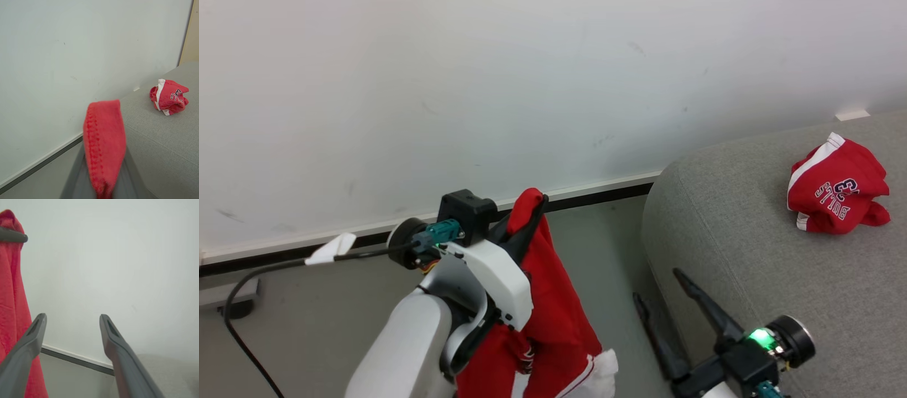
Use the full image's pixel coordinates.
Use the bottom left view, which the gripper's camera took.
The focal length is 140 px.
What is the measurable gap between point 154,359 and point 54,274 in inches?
22.84

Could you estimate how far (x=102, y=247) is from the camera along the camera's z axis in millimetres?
651

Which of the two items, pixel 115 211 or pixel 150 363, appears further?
pixel 115 211

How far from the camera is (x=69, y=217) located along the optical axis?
2.087 feet

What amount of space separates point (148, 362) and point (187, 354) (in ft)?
1.274

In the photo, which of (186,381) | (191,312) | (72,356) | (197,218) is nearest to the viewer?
(186,381)

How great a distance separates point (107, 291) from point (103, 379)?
494 millimetres

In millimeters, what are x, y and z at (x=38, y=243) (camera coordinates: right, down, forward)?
(-311, -288, 671)

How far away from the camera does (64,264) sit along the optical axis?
0.682 m

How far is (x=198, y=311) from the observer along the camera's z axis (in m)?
0.672

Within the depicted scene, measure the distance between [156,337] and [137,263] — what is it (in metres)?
0.375

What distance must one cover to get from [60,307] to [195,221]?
70.2cm

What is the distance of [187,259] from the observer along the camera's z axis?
0.631 meters

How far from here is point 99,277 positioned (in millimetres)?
680

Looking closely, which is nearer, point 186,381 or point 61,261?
point 186,381

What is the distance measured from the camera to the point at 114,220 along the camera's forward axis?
625 mm

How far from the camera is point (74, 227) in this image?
0.643 m

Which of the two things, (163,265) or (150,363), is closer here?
(150,363)

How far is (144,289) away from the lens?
2.209 ft

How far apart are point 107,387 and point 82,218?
849 mm

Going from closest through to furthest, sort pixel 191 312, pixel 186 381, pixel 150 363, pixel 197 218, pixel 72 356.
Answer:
1. pixel 186 381
2. pixel 150 363
3. pixel 197 218
4. pixel 191 312
5. pixel 72 356

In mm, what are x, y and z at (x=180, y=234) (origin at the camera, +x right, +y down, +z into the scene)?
(325, -255, 615)

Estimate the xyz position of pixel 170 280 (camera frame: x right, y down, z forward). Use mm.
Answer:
(307, -78, 655)
